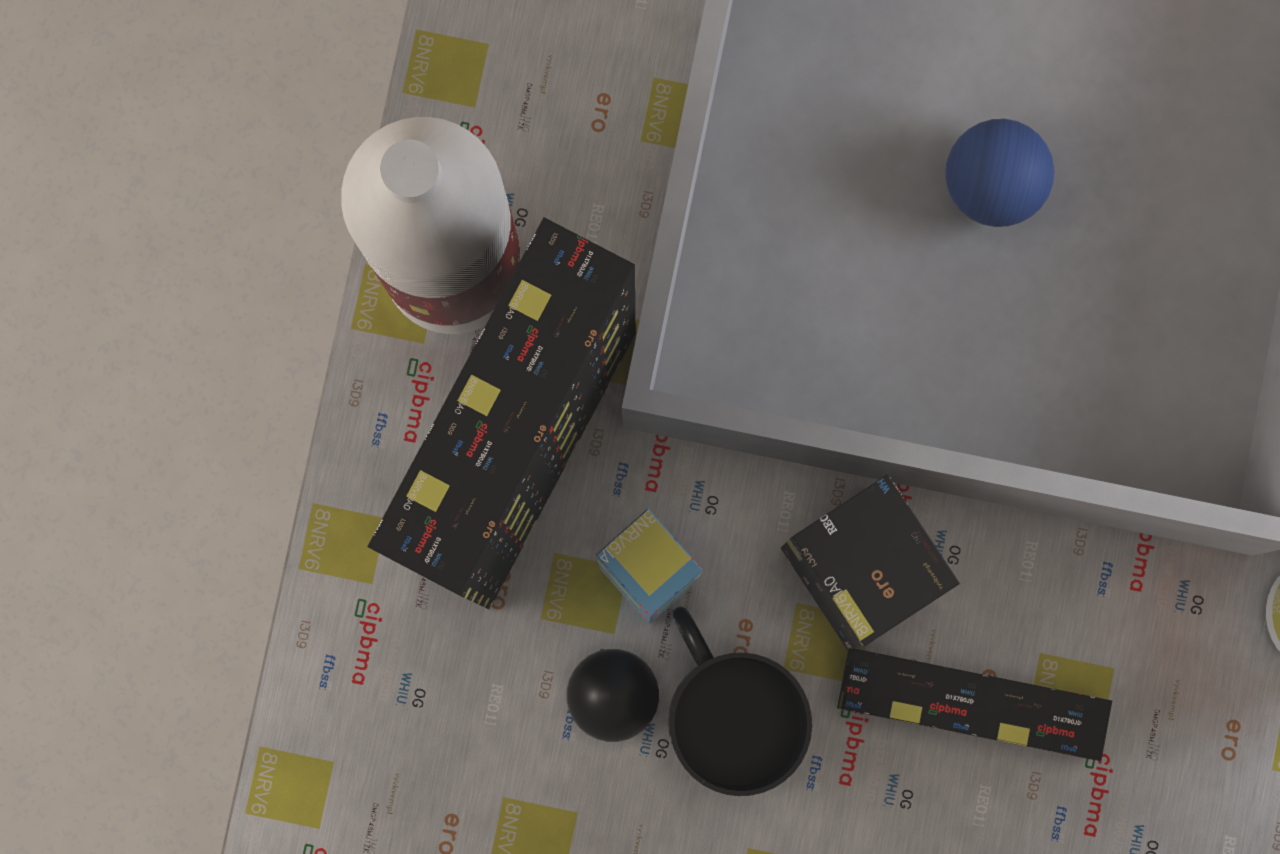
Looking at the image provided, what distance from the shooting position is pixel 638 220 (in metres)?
1.65

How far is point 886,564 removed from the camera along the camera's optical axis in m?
1.50

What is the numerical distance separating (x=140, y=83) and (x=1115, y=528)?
1118 mm

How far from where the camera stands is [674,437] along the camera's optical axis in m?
1.63

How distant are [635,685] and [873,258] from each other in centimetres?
31.0

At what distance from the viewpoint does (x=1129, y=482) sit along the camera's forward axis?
1.63 m

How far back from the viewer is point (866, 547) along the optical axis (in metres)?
1.50

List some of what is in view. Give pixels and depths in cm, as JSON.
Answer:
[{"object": "box", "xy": [869, 564], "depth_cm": 149.7}]

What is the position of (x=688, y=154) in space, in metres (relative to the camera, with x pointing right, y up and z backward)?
(0.028, 0.160, -1.529)

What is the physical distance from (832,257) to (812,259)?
0.042ft

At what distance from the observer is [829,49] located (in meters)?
1.65

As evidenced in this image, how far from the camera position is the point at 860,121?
1.65 meters

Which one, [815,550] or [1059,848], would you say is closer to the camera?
[815,550]

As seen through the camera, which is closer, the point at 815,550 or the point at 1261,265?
the point at 815,550

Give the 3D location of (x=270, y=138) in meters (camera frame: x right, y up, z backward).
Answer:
(-0.335, 0.261, -2.362)

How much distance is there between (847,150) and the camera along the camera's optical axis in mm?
1647

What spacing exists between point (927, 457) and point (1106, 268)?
8.49 inches
